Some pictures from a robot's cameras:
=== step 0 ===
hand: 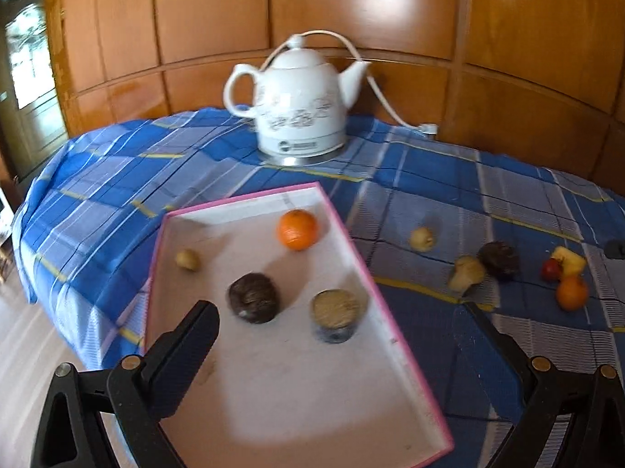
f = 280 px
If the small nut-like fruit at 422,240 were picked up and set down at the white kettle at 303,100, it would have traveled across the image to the left.
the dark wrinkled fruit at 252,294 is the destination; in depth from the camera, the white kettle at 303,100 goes closer
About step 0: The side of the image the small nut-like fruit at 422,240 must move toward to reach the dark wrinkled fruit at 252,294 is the left.
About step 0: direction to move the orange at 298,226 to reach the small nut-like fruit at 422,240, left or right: right
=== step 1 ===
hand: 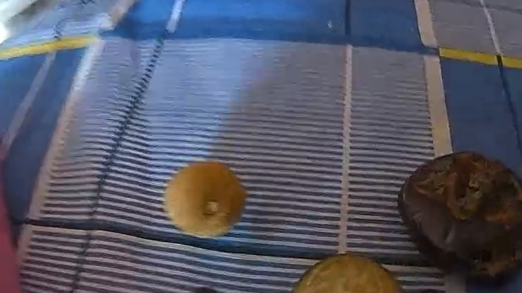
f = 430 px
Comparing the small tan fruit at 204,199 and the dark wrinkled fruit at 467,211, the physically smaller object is the small tan fruit.
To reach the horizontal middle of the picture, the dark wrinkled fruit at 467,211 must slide left.
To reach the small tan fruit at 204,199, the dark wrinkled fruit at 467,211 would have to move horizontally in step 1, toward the left.
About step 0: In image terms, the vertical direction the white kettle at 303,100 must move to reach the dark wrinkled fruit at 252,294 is down.
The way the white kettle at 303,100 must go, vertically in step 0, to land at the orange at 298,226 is down.
